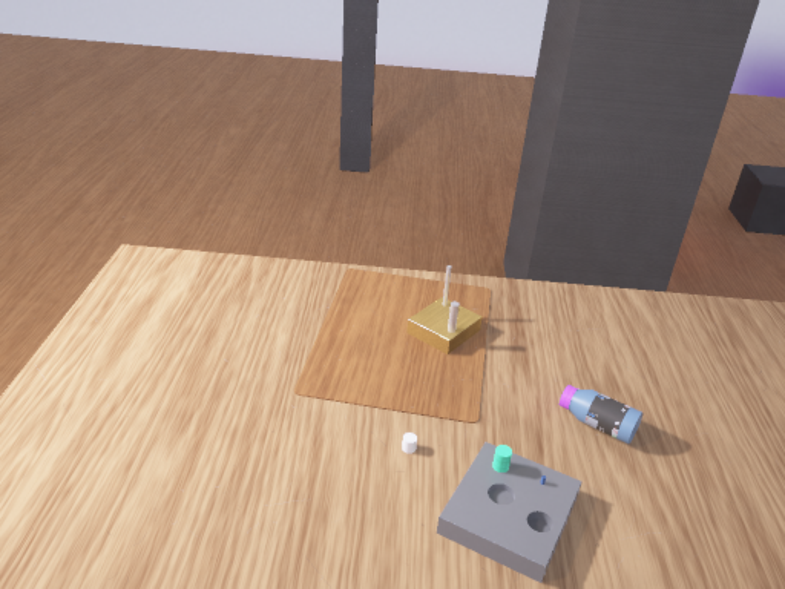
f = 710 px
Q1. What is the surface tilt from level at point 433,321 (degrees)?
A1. 1

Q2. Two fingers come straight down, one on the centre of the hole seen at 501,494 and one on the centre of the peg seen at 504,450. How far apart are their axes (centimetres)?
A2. 4.1

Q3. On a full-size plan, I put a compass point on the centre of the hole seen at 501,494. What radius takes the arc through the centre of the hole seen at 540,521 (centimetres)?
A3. 5.1

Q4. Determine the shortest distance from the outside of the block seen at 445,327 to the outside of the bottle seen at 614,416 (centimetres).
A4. 17.5

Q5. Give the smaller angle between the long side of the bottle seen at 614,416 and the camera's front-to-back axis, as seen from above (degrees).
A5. 56

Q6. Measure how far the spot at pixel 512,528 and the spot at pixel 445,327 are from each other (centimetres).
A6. 35.6

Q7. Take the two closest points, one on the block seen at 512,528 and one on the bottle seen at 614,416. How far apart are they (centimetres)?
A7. 10.8

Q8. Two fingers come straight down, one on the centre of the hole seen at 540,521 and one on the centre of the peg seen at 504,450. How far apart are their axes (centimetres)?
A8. 8.2

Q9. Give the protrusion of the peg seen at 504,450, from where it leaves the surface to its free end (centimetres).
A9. 2.5

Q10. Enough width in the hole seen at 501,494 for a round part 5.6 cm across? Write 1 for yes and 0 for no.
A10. 0

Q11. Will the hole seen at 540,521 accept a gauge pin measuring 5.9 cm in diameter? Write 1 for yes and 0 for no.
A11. 0

